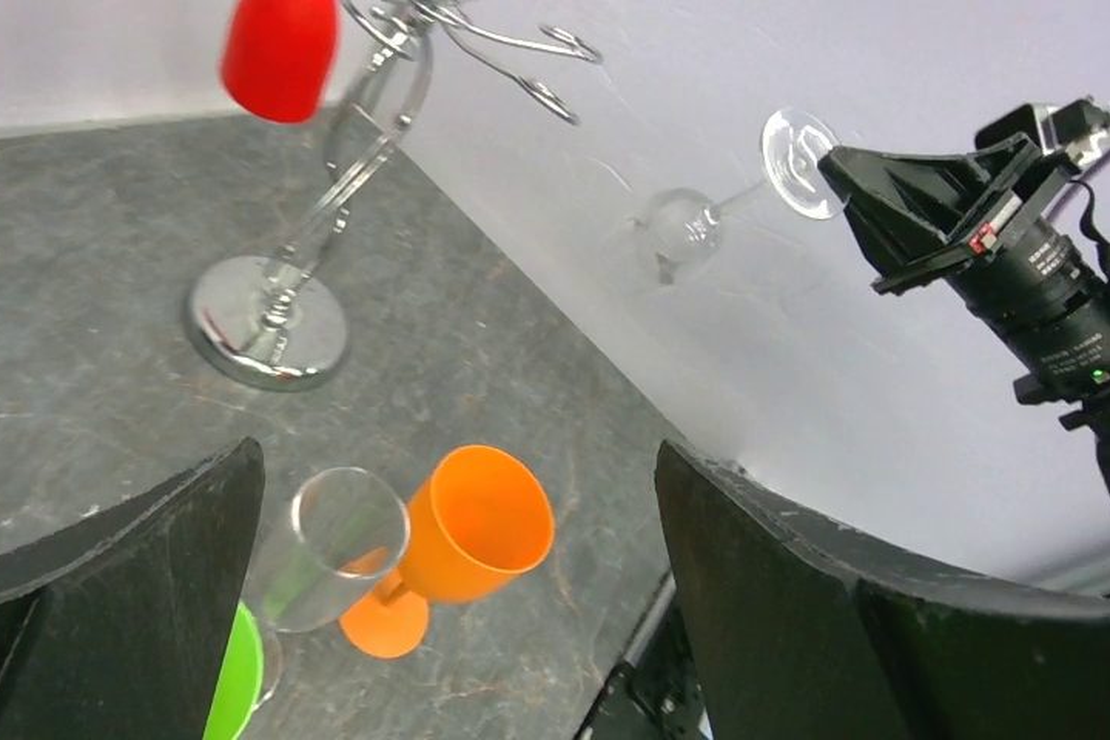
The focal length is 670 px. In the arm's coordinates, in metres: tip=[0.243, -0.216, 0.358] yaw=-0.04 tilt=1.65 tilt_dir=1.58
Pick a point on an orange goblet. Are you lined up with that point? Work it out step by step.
Orange goblet: pixel (481, 507)
Where the gripper would land, going straight down: (253, 701)
Gap right in the picture ≈ 0.128 m
Gap up in the picture ≈ 0.152 m
Picture right, in the arm's axes = (cos(yaw), sin(yaw)) = (cos(-0.04), sin(-0.04)) = (0.999, -0.040)
Picture up, in the arm's axes = (-sin(yaw), cos(yaw)) = (0.040, 0.999)
Move = gap right × picture right + gap up × picture up = 0.128 × (0.999, -0.040) + 0.152 × (0.040, 0.999) = (0.134, 0.147) m
Goal = tip + move = (0.243, -0.216) + (0.134, 0.147) = (0.377, -0.069) m
Length of the move = √(0.134² + 0.147²) = 0.199 m
Lined up (within 0.02 m)? 0.199 ≥ 0.02, so no
